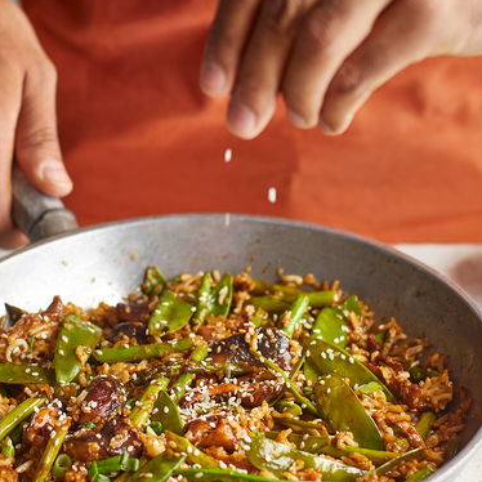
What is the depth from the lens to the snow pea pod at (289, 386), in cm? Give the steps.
Edges: (260, 353), (311, 410)
True span parallel to the image plane ≈ 4.1 cm
Apparent span = √((311 - 260)² + (410 - 353)²) = 76 px
Focal length ≈ 1630 px
Distance from the camera = focal length × true span / apparent span = 1630 × 4.1 / 76 = 87.9 cm
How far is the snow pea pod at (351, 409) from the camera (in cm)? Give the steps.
Edges: (325, 376), (377, 450)
True span parallel to the image plane ≈ 4.7 cm
Apparent span = √((377 - 325)² + (450 - 376)²) = 90 px
Distance from the camera = focal length × true span / apparent span = 1630 × 4.7 / 90 = 85.1 cm
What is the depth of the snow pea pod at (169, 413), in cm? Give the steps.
Edges: (164, 391), (164, 431)
True span parallel to the image plane ≈ 2.1 cm
Apparent span = 431 - 391 = 40 px
Distance from the camera = focal length × true span / apparent span = 1630 × 2.1 / 40 = 85.6 cm
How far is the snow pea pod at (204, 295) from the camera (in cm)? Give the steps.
Edges: (208, 272), (200, 324)
True span parallel to the image plane ≈ 3.1 cm
Apparent span = √((208 - 200)² + (324 - 272)²) = 53 px
Distance from the camera = focal length × true span / apparent span = 1630 × 3.1 / 53 = 95.3 cm
